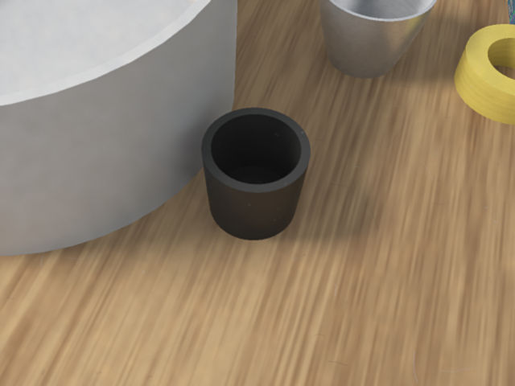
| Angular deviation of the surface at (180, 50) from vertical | 0 deg |
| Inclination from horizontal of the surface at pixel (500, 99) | 90 deg |
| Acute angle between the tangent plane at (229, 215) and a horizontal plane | 86 deg |
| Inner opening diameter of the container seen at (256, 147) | 3.6 cm |
